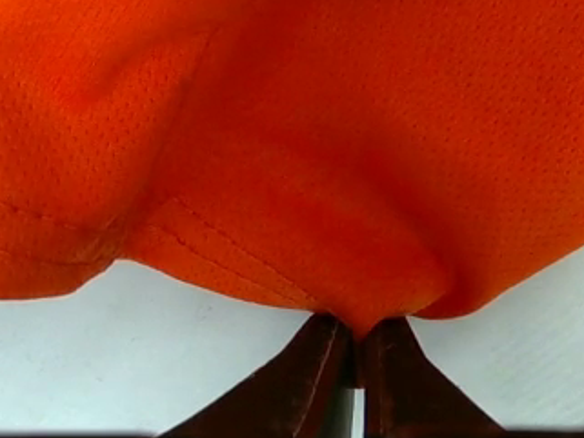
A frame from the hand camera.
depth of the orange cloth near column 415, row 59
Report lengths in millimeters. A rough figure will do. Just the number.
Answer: 117
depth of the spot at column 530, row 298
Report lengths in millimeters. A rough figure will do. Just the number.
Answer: 144
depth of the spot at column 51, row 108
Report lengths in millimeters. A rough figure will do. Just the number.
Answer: 113
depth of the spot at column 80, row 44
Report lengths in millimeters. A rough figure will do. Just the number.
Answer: 111
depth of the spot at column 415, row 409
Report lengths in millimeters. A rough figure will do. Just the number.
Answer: 87
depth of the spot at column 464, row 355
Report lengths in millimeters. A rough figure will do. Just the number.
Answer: 154
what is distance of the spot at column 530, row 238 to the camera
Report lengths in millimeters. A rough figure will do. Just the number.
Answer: 127
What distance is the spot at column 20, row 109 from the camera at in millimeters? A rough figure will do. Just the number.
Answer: 111
